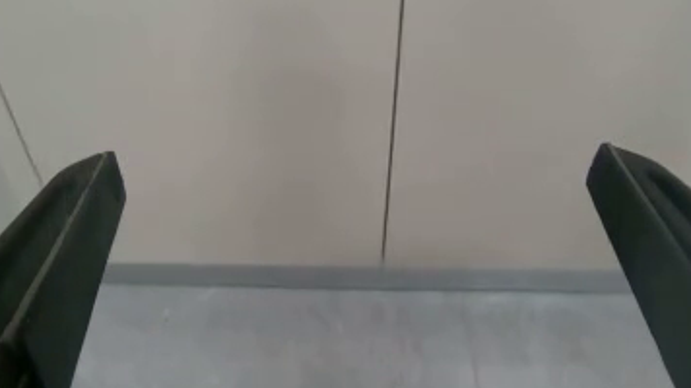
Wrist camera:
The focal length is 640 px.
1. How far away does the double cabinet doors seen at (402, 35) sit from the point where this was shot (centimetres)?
About 55.2cm from the camera.
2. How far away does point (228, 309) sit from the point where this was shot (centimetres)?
About 82.9cm from the camera.
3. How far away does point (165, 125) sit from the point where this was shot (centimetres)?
About 61.5cm from the camera.
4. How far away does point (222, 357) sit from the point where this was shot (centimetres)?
About 77.9cm from the camera.
